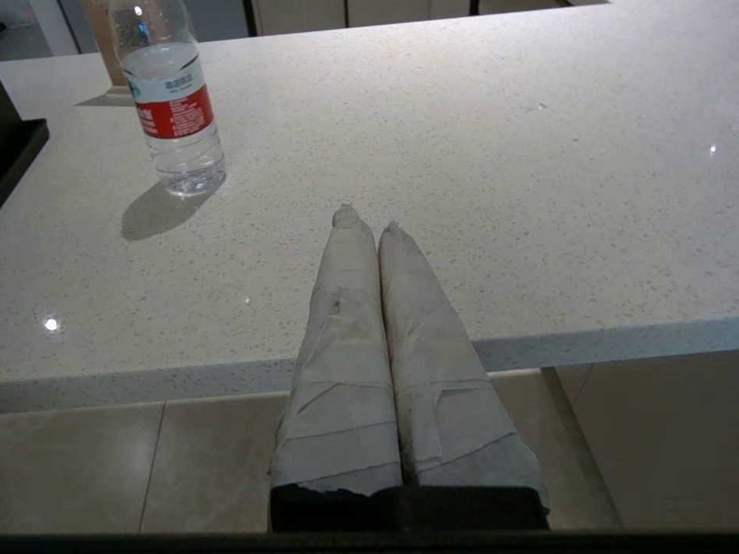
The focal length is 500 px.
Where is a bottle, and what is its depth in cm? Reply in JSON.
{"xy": [149, 17], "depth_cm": 37.0}
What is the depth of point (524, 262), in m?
0.376
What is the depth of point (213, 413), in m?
1.290
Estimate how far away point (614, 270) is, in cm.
36.4
